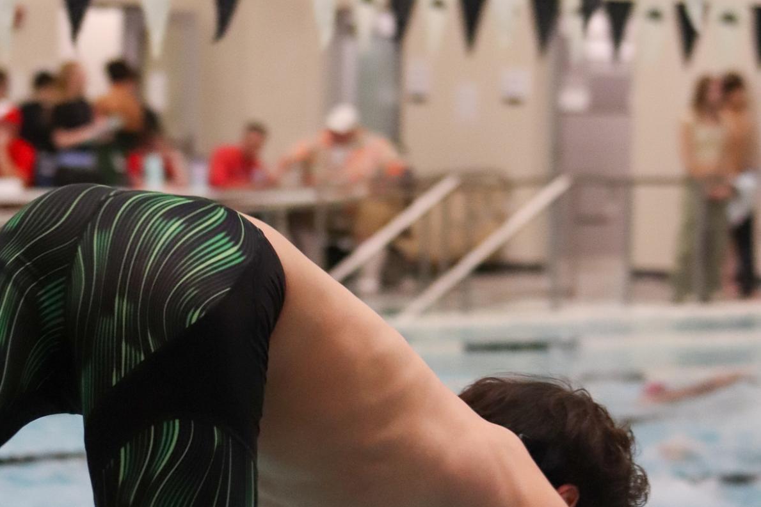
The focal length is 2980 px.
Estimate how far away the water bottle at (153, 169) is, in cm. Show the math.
Opposite edges: (154, 152), (154, 191)
Real span ≈ 21.2 cm
Span in the image = 191 - 152 = 39 px
Depth = focal length × real span / span in the image = 2980 × 21.2 / 39 = 1619.9 cm
